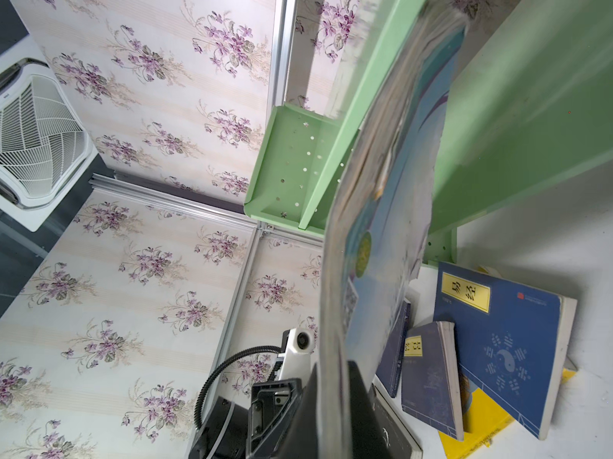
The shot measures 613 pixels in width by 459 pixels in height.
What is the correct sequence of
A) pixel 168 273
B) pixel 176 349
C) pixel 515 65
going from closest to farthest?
pixel 515 65
pixel 176 349
pixel 168 273

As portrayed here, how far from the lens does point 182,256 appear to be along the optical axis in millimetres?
910

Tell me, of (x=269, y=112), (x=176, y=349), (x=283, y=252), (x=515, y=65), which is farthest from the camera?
(x=283, y=252)

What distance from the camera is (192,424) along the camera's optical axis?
28.29 inches

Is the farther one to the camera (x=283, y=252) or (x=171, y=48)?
(x=283, y=252)

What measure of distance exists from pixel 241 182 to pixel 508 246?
79.0 centimetres

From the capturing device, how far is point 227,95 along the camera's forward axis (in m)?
0.652

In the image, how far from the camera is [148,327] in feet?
2.626

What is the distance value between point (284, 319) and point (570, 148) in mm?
836

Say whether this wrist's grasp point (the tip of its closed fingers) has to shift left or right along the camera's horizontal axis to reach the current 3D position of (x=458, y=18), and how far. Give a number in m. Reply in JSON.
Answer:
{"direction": "right", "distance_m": 0.060}

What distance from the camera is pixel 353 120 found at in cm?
17.0

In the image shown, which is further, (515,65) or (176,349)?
(176,349)

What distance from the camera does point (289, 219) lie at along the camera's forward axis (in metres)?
0.395

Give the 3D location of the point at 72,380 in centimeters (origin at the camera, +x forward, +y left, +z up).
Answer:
(71.8, 58.3, -35.7)

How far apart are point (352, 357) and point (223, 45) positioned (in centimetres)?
63.4

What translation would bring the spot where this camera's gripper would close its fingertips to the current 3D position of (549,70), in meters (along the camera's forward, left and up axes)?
(0.086, -0.179, 0.165)

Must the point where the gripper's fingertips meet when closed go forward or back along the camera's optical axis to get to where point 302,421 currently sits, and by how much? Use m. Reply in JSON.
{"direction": "back", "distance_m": 0.028}

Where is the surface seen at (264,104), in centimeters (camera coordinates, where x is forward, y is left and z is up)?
(65.1, 9.8, 28.9)

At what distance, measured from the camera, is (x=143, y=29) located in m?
0.571

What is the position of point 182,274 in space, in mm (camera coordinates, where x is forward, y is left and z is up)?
(886, 394, -136)

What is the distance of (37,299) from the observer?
2.560 feet

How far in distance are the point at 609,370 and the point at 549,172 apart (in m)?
0.180

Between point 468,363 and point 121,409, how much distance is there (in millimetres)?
823

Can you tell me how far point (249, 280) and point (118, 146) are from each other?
0.580 m

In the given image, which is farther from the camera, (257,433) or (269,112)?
(269,112)

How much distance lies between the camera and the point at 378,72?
0.133m

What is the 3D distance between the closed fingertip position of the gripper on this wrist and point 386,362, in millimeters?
540
